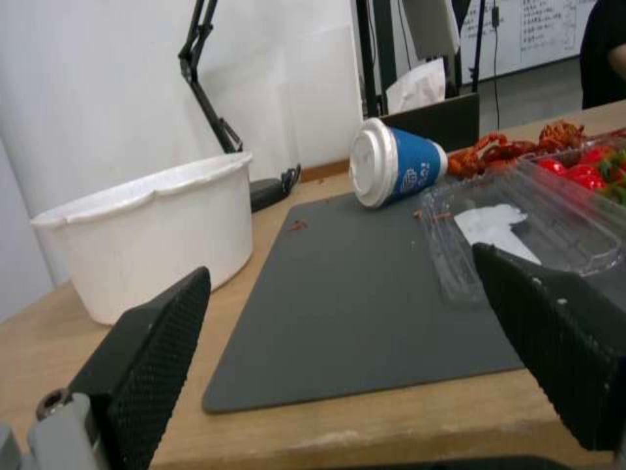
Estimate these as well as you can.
Say which is more distant from the camera: the point at (164, 405) or the point at (120, 33).
A) the point at (120, 33)
B) the point at (164, 405)

A) the point at (120, 33)

What's the z-distance of the point at (542, 209) from the camera?
A) 6 cm
B) 59 cm
C) 28 cm
D) 13 cm

C) 28 cm

What's the camera depth reading for the point at (508, 21)?
A) 236 cm
B) 465 cm

A) 236 cm

Relative to the camera, is the point at (366, 156) farther off than the point at (583, 252)?
A) Yes
B) No

A) Yes

